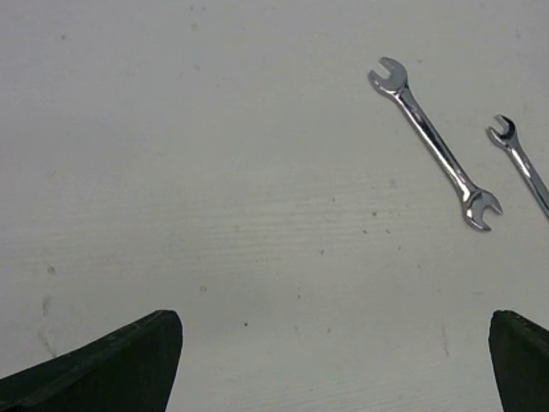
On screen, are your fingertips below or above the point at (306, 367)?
Above
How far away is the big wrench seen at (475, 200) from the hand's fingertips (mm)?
Approx. 276 millimeters
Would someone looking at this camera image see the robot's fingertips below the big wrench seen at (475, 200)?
Yes
